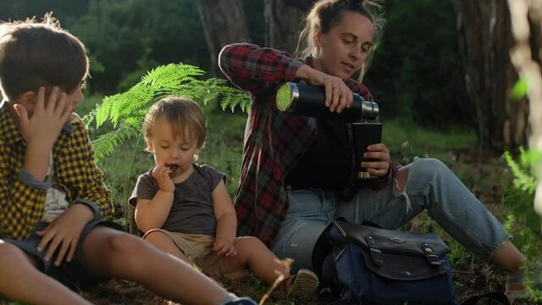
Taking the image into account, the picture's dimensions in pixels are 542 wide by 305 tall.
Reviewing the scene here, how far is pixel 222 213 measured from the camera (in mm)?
3564

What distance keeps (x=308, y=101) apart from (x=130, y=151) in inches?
234

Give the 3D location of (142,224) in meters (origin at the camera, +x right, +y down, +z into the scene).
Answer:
(-0.56, 0.31, 3.45)

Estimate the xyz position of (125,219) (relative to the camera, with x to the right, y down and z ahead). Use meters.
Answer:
(-0.77, 0.36, 4.21)

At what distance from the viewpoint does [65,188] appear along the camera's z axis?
9.88ft

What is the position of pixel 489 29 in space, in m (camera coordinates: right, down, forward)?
(2.83, -1.60, 10.32)

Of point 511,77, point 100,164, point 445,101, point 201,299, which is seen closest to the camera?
point 201,299

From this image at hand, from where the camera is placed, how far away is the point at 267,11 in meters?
8.26

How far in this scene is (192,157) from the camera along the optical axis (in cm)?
355

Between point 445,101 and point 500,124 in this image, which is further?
point 445,101

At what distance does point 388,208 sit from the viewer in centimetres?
367

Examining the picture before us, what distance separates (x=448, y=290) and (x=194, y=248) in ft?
3.57

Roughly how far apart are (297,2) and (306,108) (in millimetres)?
4459

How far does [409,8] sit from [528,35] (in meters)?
13.8

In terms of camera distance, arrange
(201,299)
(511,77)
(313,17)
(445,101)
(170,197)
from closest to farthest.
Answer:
(201,299), (170,197), (313,17), (511,77), (445,101)

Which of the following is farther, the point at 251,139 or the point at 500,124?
the point at 500,124

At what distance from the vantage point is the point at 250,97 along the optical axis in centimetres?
437

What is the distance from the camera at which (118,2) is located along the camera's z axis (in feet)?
67.2

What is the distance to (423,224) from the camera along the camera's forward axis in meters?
4.70

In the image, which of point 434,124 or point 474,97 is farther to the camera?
point 434,124

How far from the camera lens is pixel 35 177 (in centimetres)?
273

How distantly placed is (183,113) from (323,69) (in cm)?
75

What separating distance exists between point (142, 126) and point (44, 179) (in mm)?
1070
